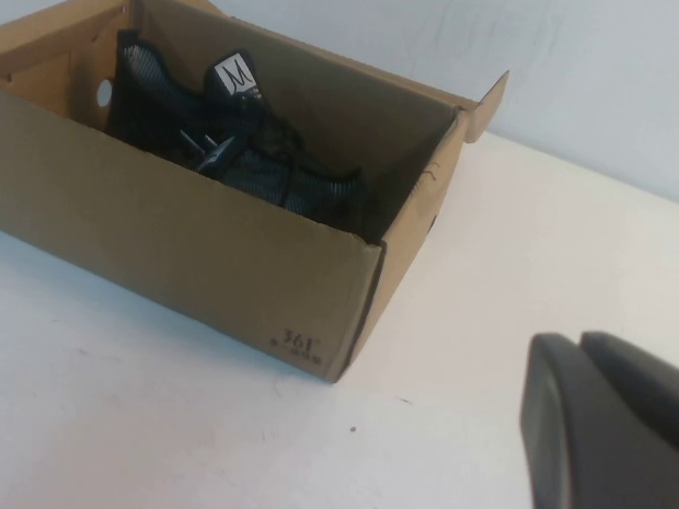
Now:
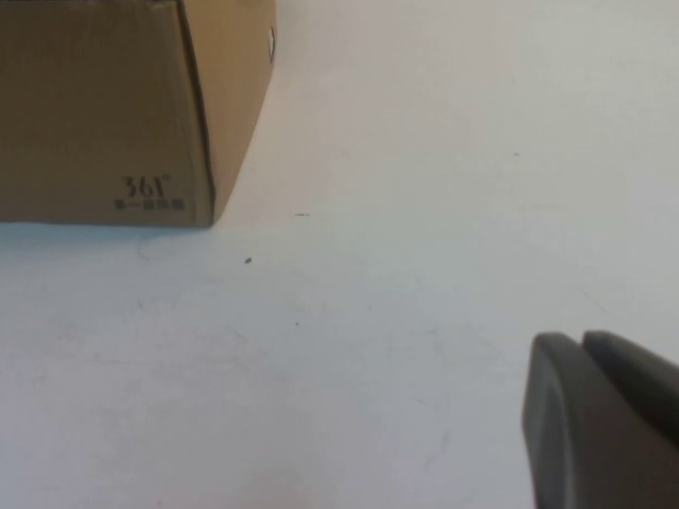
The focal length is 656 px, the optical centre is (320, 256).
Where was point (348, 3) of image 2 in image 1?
[507, 192]
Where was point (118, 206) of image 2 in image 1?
[272, 343]
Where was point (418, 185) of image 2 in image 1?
[507, 411]
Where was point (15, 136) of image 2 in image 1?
[225, 271]
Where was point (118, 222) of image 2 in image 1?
[267, 351]
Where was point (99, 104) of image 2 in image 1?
[293, 278]
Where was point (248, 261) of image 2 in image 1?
[353, 429]
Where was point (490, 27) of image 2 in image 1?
[621, 265]
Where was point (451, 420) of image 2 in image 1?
out of view
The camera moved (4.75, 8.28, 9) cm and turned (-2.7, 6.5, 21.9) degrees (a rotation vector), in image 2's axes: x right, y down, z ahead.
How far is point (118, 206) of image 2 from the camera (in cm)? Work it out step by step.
In image 1: (272, 343)
Lens distortion: small
Without the rotation = (272, 343) rotated by (2.7, -6.5, -21.9) degrees = (229, 339)
Shift in y = 339 - 206 = 133 px
Pixels from centre = 339 - 256 = 83 px
Depth = (focal length * move down - pixels from centre * move ahead) / shift = (656 * 8.28 - 83 * 9) / 133 = (5431.68 - 747) / 133 = 4684.68 / 133 = 35.2 cm
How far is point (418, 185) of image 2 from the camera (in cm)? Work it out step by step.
In image 1: (507, 411)
Lens distortion: small
Without the rotation = (507, 411) rotated by (2.7, -6.5, -21.9) degrees = (466, 311)
Shift in y = 311 - 185 = 126 px
Pixels from centre = 311 - 256 = 55 px
Depth = (focal length * move down - pixels from centre * move ahead) / shift = (656 * 8.28 - 55 * 9) / 126 = (5431.68 - 495) / 126 = 4936.68 / 126 = 39.2 cm
